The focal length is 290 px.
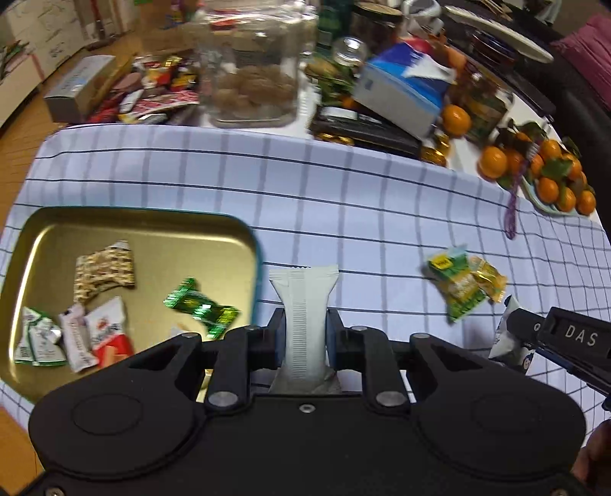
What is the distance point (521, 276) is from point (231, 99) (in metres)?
0.412

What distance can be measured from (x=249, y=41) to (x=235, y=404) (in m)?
0.310

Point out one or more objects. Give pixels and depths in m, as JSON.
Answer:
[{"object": "green foil candy", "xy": [201, 307], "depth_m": 0.218}, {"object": "gold-patterned wrapper", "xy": [104, 273], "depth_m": 0.216}, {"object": "checked counter", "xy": [343, 213], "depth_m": 0.283}, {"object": "green pea packet", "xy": [456, 287], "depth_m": 0.230}, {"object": "gold candy", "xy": [488, 277], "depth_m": 0.245}, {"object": "pale green-white sachet", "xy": [304, 305], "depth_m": 0.127}]

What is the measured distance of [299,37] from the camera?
24.8 cm

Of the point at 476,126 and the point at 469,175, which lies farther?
the point at 476,126

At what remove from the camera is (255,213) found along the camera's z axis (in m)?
0.275

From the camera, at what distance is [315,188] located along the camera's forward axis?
0.280 m

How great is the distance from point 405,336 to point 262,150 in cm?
21.8

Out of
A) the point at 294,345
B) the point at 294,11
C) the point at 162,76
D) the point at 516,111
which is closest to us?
the point at 294,345

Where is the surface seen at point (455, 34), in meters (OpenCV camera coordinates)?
(0.450, -0.657, 0.598)

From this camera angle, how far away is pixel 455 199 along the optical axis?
29.4 cm

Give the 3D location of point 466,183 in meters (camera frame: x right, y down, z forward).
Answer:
(0.182, -0.076, 0.288)

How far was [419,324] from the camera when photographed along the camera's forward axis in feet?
0.779

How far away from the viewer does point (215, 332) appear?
0.213 metres

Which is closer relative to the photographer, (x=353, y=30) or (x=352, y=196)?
(x=352, y=196)

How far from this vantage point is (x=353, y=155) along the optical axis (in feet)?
0.888

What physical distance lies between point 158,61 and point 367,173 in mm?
466

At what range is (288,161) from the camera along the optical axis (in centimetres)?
26.9
